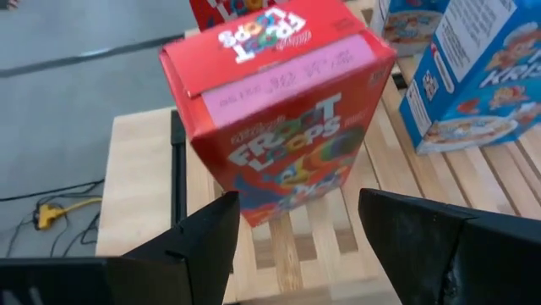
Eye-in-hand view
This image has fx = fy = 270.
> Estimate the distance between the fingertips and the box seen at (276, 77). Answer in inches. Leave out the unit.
2.0
